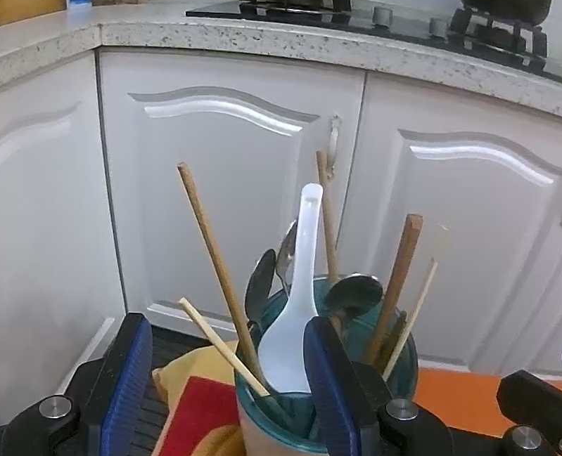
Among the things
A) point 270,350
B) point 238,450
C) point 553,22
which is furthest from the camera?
point 553,22

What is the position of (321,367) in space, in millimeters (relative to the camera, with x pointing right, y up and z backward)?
(10, -34, -104)

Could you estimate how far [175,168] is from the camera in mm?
759

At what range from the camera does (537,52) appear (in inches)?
30.96

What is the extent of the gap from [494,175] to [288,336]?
532mm

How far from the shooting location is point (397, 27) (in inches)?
27.32

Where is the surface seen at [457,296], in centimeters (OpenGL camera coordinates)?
(35.0, -13.4, -79.7)

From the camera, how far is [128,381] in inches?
3.52

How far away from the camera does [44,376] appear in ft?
2.212

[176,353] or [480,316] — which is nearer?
[480,316]

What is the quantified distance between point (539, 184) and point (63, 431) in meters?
0.758

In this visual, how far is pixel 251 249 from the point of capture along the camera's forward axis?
2.712 ft

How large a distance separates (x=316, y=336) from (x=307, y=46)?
0.551 metres

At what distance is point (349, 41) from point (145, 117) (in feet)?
1.213

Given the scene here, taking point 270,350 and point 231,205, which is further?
point 231,205

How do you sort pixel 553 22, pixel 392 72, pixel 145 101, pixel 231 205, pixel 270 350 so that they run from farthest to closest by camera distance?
pixel 553 22 > pixel 231 205 > pixel 145 101 > pixel 392 72 > pixel 270 350

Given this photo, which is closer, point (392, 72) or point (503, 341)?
point (392, 72)

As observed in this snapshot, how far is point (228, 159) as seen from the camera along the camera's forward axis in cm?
73.0

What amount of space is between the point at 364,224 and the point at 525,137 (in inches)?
12.57

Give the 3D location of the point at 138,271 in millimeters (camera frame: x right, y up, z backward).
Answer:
(-314, -98, -923)

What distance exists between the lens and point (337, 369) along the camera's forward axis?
9.7 cm

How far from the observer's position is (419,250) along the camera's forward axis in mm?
757

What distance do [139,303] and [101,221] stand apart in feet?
0.852
